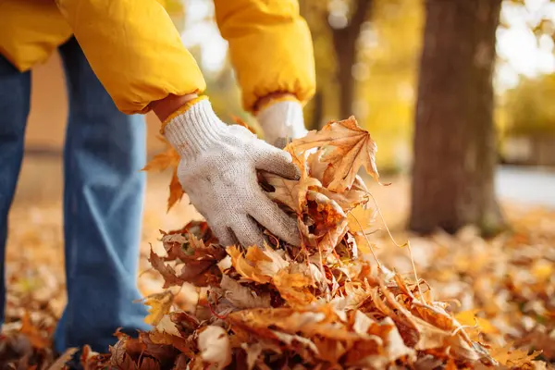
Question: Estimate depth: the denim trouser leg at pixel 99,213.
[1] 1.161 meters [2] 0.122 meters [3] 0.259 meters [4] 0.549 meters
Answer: 1

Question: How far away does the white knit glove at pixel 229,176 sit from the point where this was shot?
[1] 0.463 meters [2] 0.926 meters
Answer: 2

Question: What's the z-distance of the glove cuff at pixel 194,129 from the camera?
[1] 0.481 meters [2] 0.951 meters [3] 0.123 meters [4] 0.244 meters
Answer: 2

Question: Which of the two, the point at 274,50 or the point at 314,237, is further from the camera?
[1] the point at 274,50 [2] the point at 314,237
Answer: 1

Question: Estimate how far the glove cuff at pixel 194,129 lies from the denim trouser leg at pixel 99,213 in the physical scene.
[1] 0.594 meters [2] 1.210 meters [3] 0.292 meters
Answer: 3

